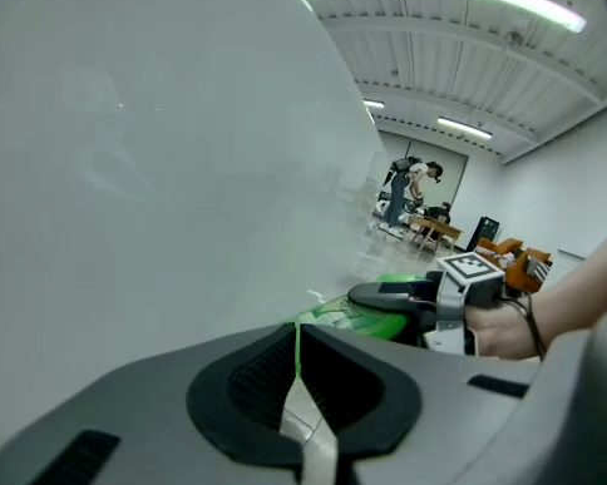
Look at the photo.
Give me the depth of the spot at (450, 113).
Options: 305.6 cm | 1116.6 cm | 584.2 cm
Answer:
305.6 cm
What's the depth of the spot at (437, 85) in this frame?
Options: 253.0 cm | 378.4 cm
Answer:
253.0 cm
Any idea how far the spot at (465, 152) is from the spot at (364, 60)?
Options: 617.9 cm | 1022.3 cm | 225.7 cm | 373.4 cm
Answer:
373.4 cm
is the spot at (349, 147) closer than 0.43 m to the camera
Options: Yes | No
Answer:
Yes
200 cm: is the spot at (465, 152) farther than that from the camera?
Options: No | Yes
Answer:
Yes
